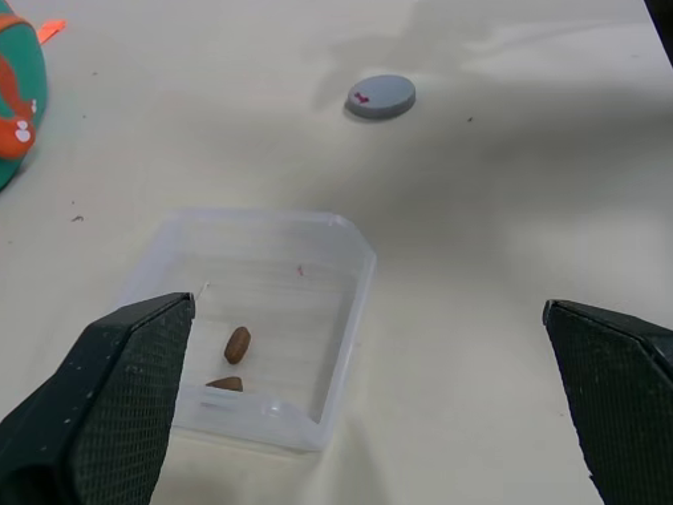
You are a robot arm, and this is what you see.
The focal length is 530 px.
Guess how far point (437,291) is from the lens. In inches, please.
Roughly 10.3 in
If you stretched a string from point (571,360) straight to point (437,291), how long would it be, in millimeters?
Roughly 170 mm
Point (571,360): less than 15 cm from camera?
Yes
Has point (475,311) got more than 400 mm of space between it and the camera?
No
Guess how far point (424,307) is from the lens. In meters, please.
Roughly 0.255 m
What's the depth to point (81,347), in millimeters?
Roughly 71 mm
